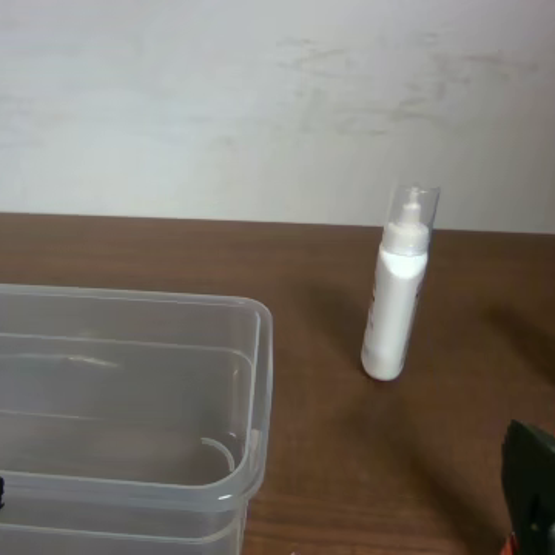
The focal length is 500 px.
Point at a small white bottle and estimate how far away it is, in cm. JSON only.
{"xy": [403, 256], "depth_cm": 31.9}
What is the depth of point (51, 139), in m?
0.61
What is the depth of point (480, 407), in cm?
33.7
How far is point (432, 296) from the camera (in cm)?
46.4
